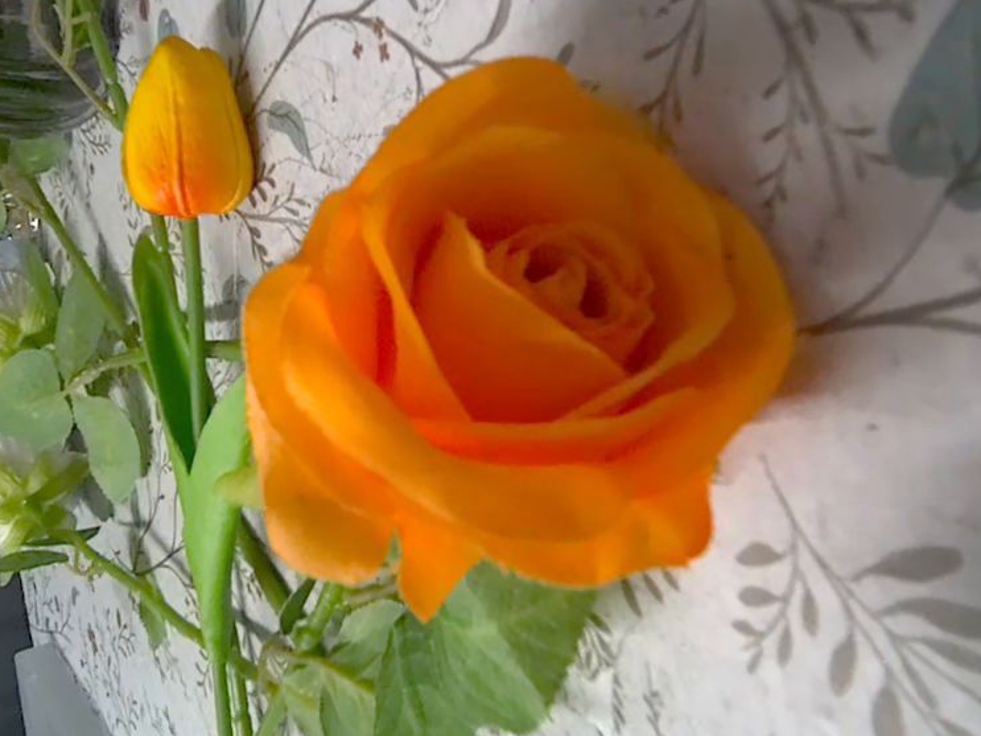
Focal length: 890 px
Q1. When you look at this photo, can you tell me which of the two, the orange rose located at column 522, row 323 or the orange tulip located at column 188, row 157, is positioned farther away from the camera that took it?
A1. orange tulip

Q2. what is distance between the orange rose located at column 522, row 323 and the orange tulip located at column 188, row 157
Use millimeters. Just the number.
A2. 154

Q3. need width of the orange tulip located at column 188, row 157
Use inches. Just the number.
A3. 1.3

